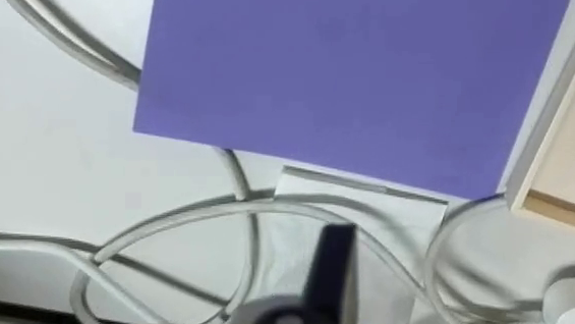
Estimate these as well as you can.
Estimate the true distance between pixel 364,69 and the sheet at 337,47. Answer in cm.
2.4 cm
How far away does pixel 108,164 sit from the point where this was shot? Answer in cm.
55.2 cm
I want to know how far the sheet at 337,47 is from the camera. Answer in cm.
49.8 cm
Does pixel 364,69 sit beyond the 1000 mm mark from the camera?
no
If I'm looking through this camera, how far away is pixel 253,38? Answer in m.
0.500 m
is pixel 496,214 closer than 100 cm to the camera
yes
